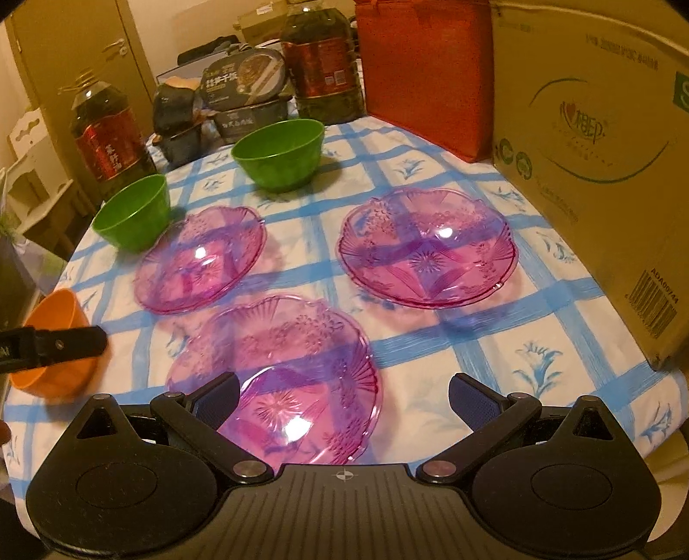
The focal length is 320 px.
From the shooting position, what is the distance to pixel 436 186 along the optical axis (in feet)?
1.410

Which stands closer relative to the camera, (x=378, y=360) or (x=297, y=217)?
(x=378, y=360)

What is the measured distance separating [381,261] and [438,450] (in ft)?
0.673

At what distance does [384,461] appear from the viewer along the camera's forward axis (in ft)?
0.687

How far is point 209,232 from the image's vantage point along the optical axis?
420mm

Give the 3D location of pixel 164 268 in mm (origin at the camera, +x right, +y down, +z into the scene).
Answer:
(-239, -18, 382)

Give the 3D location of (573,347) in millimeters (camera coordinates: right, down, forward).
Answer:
(208, 58, 235)

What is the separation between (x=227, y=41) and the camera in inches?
40.74

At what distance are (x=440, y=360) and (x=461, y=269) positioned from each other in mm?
112

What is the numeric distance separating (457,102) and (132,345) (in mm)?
567

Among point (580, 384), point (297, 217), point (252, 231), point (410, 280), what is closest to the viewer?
point (580, 384)

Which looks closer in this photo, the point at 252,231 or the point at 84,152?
the point at 252,231

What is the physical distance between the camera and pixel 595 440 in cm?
5.2

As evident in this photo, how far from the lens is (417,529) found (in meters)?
0.039

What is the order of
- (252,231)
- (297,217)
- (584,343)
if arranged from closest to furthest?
(584,343), (252,231), (297,217)

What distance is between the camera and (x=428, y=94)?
473 millimetres

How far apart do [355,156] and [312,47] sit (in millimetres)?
277

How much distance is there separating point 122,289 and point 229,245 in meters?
0.182

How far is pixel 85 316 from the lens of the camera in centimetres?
29.8

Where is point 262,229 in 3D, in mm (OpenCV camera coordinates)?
(-93, -59, 359)

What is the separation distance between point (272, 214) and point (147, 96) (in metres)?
1.809

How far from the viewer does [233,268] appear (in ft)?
1.252

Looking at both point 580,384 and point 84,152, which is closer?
point 580,384
